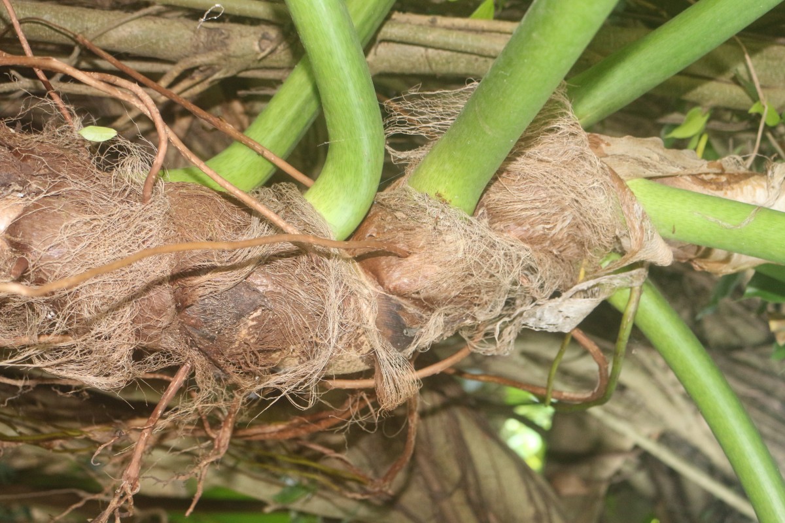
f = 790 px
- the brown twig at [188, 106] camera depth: 40.7 centimeters.
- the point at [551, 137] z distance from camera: 44.0 centimeters.
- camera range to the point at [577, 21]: 32.2 centimeters.
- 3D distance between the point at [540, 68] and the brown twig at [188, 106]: 18.2 centimeters.
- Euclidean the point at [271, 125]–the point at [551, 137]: 15.6 centimeters.
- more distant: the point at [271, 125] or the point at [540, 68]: The point at [271, 125].
